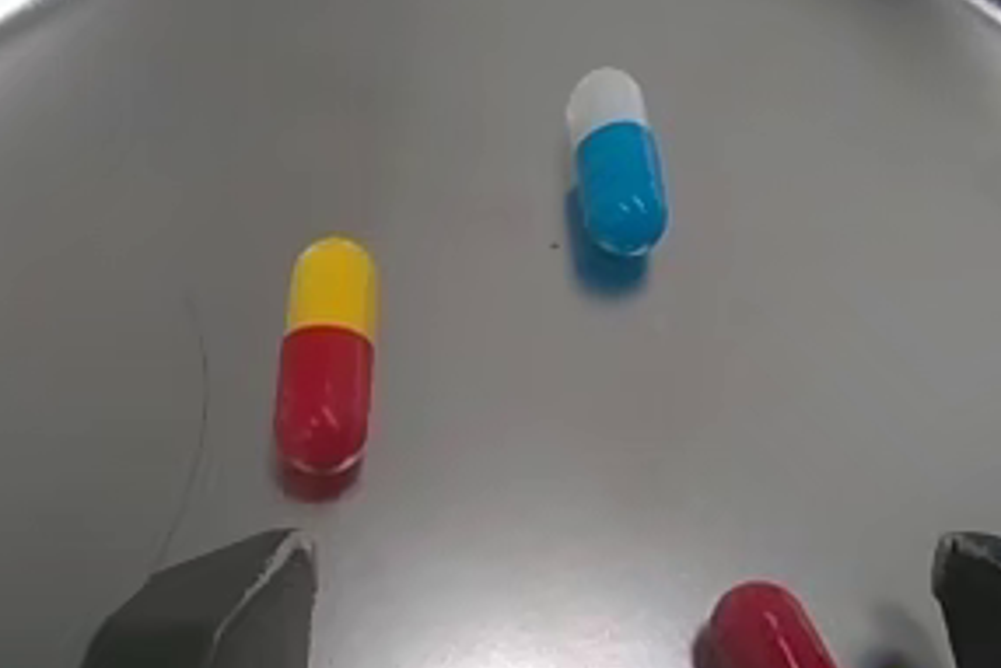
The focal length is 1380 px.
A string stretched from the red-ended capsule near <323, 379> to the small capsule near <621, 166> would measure 3.4 centimeters.
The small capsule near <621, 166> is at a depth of 12.1 centimeters.
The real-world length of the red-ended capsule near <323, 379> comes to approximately 2.0 centimeters.
